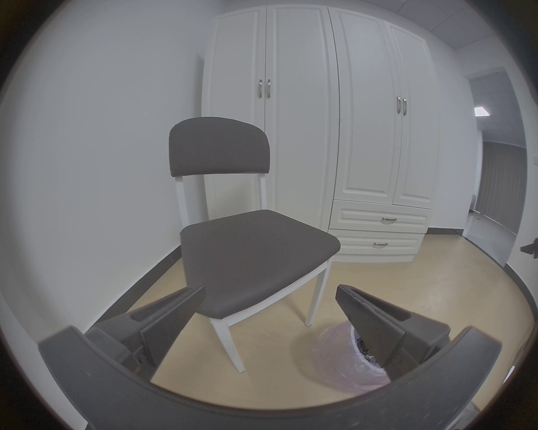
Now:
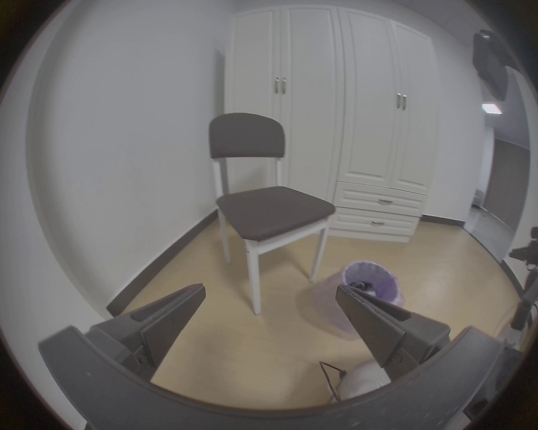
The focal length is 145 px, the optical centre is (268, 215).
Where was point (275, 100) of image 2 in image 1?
[258, 105]
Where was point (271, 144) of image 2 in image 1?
[251, 157]
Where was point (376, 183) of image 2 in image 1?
[378, 199]
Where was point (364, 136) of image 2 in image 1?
[363, 145]
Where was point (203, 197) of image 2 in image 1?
[179, 220]
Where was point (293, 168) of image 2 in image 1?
[281, 186]
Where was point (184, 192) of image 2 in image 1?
[154, 216]
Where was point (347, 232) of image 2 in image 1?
[345, 256]
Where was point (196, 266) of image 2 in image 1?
hidden
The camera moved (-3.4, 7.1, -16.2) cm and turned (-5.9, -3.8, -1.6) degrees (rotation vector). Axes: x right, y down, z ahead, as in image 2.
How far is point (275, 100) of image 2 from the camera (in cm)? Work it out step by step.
Same point in image 1: (258, 105)
Lens distortion: too large to triangulate
Estimated depth ≈ 76.8 cm
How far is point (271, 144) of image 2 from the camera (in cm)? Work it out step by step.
Same point in image 1: (251, 157)
Lens distortion: small
Corrected for the turn = (251, 157) rotated by (5.9, 3.8, 1.6) degrees = (262, 139)
Parallax in x = 262 - 271 = -9 px, too small to triangulate
Estimated depth ≈ 67.7 cm
